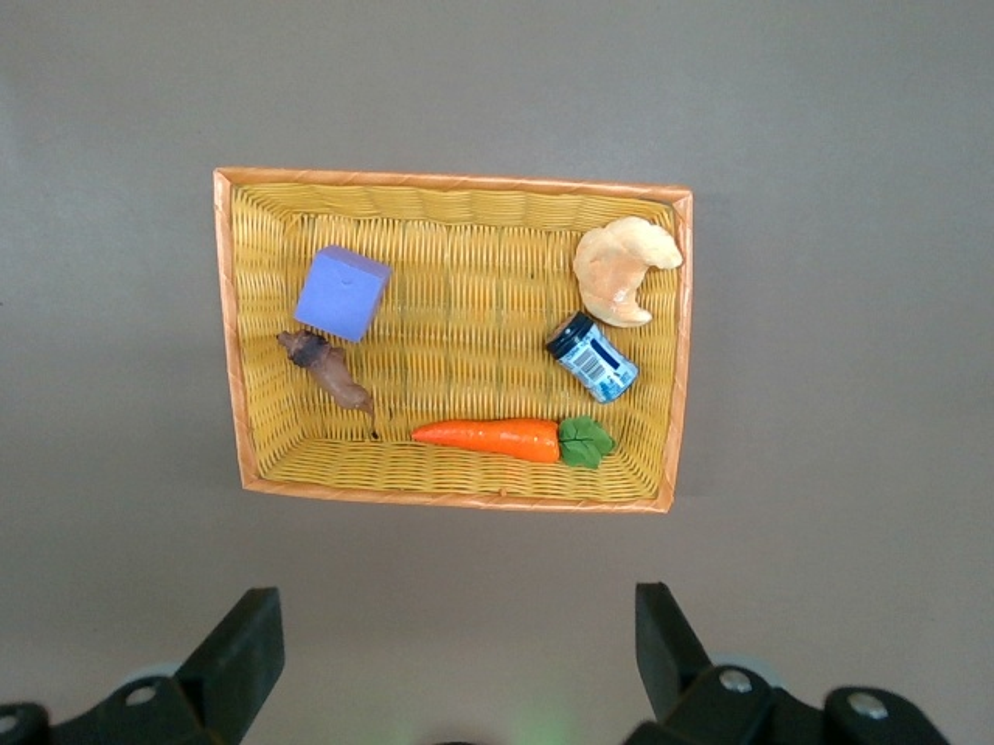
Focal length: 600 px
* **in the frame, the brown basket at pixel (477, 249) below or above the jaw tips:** Above
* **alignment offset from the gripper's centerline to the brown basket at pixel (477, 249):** Left 0.7 centimeters, up 12.9 centimeters
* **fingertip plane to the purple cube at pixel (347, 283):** 35.3 centimeters
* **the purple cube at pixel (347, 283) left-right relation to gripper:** Left
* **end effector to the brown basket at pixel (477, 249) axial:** 40.4 centimeters
